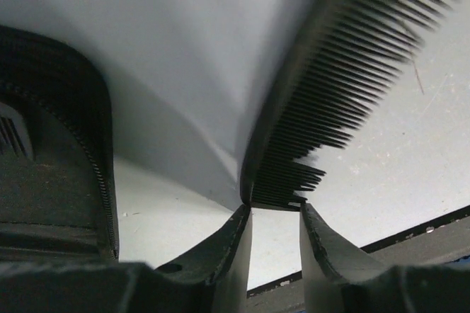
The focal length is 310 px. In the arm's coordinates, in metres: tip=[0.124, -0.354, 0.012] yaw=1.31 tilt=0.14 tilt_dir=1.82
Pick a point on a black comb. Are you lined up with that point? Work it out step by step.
Black comb: at (357, 39)
Spot straight below the gripper: (276, 208)
Error right in the picture ≈ 0.026 m
Error up in the picture ≈ 0.082 m
Picture right, in the arm's axes = (cos(yaw), sin(yaw)) = (cos(1.31), sin(1.31)) = (0.258, 0.966)
Picture up, in the arm's axes = (-sin(yaw), cos(yaw)) = (-0.966, 0.258)
Move = error right × picture right + error up × picture up = 0.026 × (0.258, 0.966) + 0.082 × (-0.966, 0.258) = (-0.073, 0.046) m
New position = tip + move = (0.124, -0.354) + (-0.073, 0.046) = (0.051, -0.308) m
Length of the move = √((-0.073)² + 0.046²) = 0.086 m
Lined up (within 0.02 m)? 0.086 ≥ 0.02, so no
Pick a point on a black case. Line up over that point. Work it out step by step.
Black case: at (47, 210)
Spot straight below the gripper: (276, 208)
Error right in the picture ≈ -0.096 m
Error up in the picture ≈ 0.020 m
Picture right, in the arm's axes = (cos(yaw), sin(yaw)) = (cos(1.31), sin(1.31)) = (0.258, 0.966)
Picture up, in the arm's axes = (-sin(yaw), cos(yaw)) = (-0.966, 0.258)
Move = error right × picture right + error up × picture up = -0.096 × (0.258, 0.966) + 0.020 × (-0.966, 0.258) = (-0.044, -0.088) m
New position = tip + move = (0.124, -0.354) + (-0.044, -0.088) = (0.080, -0.442) m
Length of the move = √((-0.044)² + (-0.088)²) = 0.098 m
Lined up before the move (within 0.02 m)? 0.098 ≥ 0.02, so no
